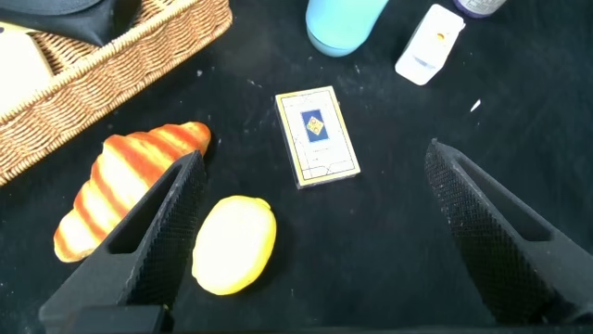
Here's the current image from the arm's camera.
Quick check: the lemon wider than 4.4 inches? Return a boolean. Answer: false
